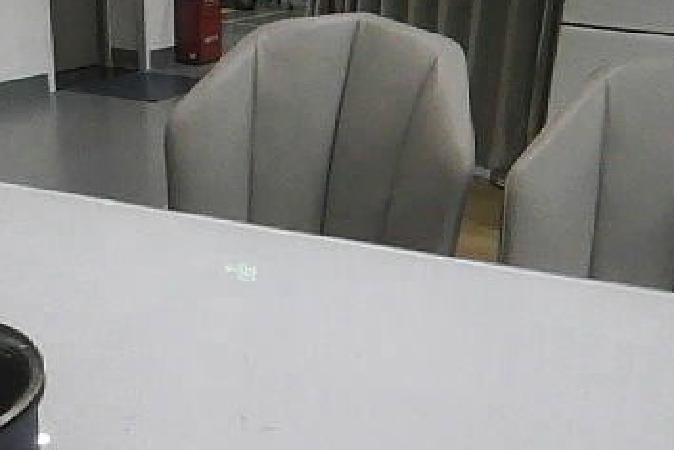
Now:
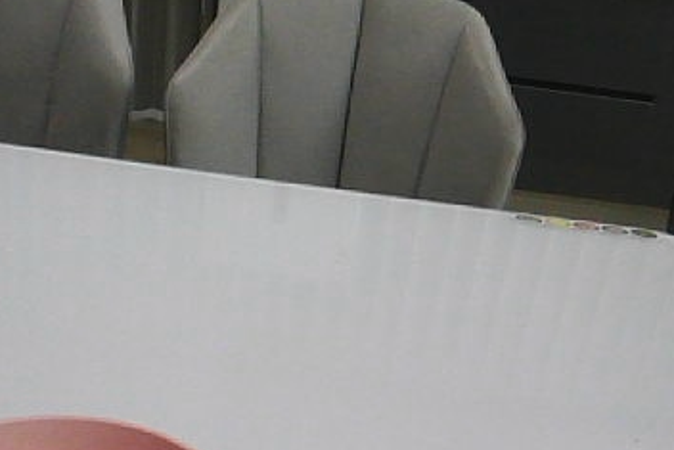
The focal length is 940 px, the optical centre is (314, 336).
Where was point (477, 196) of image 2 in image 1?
out of view
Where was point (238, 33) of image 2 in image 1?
[581, 121]
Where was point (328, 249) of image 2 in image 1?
[673, 372]
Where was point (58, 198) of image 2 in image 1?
[404, 304]
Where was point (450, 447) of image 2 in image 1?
out of view
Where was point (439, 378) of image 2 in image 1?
out of view
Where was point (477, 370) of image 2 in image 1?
out of view
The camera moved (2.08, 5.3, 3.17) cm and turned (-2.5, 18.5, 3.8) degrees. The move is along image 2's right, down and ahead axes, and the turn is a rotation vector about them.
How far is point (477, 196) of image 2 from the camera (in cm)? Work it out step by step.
Match in image 1: out of view, so can't triangulate
Estimated depth ≈ 125.6 cm
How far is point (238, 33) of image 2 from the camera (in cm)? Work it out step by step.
Match in image 1: (581, 121)
Lens distortion: small
Corrected for the turn = (581, 121) rotated by (2.5, -18.5, -3.8) degrees = (256, 79)
Shift in y = 79 - 33 = 46 px
Pixels from centre = 79 - 336 = -257 px
Depth = (focal length · move down - pixels from centre · move ahead) / shift = (940 · 5.3 - (-257) · 3.17) / 46 = (4982 - (-814.69)) / 46 = 5796.69 / 46 = 126.0 cm
